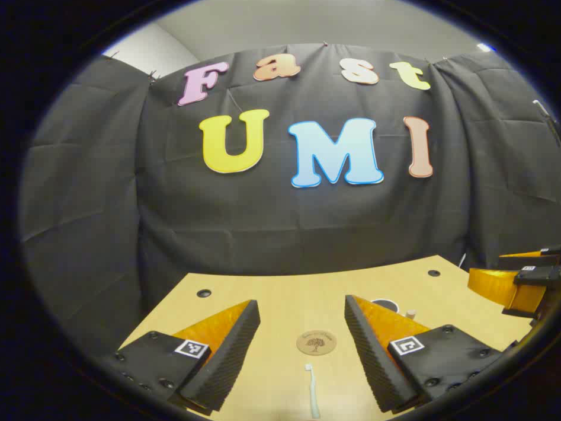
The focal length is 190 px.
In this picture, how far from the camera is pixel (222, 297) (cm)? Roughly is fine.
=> 56 cm.
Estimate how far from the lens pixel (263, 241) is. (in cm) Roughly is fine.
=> 73 cm.
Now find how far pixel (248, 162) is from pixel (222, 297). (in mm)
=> 557 mm.
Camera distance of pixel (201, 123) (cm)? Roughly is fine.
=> 69 cm.
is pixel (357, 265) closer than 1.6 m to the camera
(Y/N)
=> Y.
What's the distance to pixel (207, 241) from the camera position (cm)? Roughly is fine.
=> 76 cm.
